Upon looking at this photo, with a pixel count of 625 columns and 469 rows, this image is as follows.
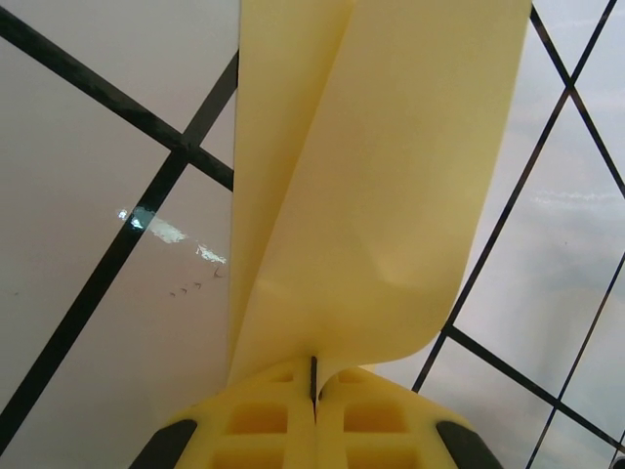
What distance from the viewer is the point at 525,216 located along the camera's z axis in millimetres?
140

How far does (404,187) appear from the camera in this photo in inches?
4.62

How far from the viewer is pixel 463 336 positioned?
0.134 metres

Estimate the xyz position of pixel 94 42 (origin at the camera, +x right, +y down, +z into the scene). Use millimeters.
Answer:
(-37, -34, 66)

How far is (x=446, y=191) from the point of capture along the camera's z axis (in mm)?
126

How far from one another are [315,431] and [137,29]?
0.253 feet

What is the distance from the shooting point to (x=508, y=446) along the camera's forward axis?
163 mm

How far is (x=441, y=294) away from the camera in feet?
0.434

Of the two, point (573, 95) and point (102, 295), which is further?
point (573, 95)

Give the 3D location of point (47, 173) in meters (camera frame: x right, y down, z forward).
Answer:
(-0.045, -0.011, 0.066)

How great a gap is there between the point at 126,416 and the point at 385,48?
0.107 meters

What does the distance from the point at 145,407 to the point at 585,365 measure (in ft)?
0.668

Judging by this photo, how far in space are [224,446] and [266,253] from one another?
0.047 metres

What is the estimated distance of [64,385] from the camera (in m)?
0.073

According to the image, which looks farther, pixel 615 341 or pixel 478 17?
pixel 615 341

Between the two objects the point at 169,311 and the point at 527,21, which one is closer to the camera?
the point at 169,311

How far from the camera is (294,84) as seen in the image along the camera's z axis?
0.090m

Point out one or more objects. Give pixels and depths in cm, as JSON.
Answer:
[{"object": "paper", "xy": [391, 196], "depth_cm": 11.5}]
